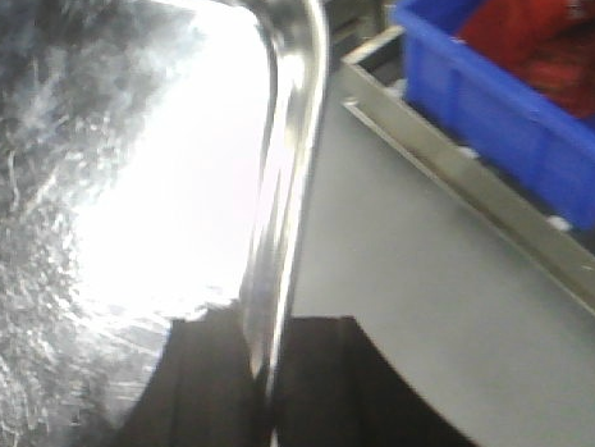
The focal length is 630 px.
Prompt: How far off is pixel (292, 218) from whoever took this picture in cm? Just the number.
Response: 14.2

Prompt: Between pixel (433, 419) and pixel (300, 354), what's the distance in cm? Just the number.
Response: 2.5

Prompt: Looking at this photo, what's the depth of pixel (169, 397) in cm? Just the number.
Response: 9.3

Prompt: How distant is pixel (229, 160) from pixel (115, 196) in cm? Just the number.
Response: 2.7

